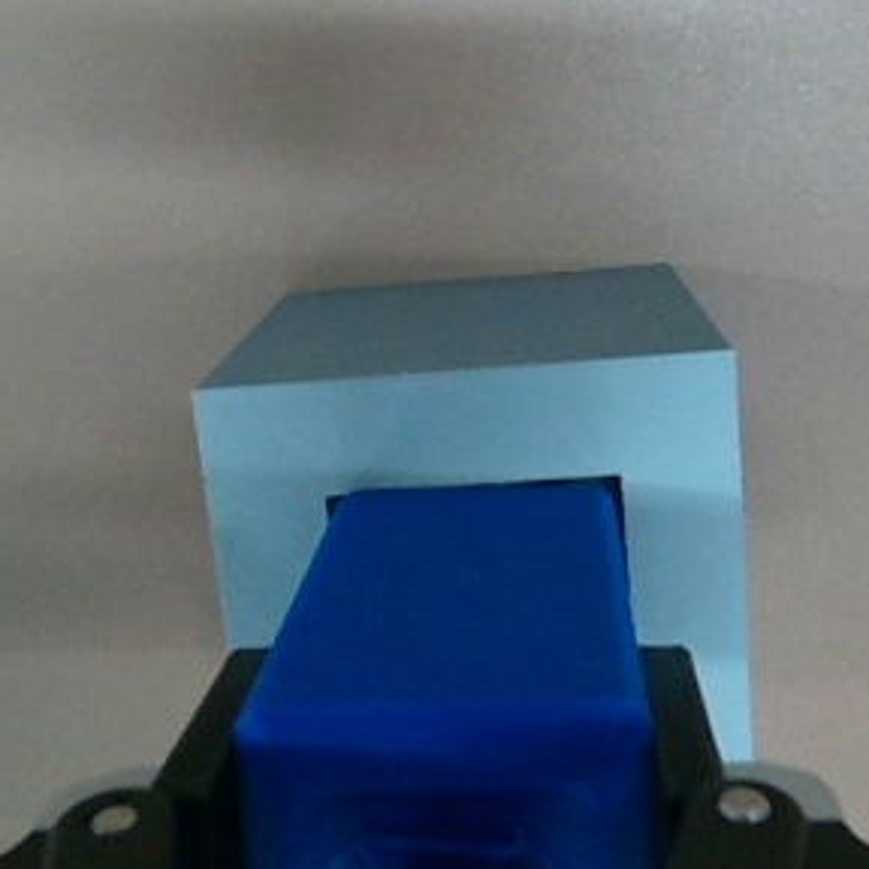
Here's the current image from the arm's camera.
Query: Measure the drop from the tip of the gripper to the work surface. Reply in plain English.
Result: I'd estimate 4.7 inches.
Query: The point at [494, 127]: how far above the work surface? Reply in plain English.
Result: Its height is 0.0 inches.
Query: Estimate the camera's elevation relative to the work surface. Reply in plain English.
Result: It's 10.4 inches up.
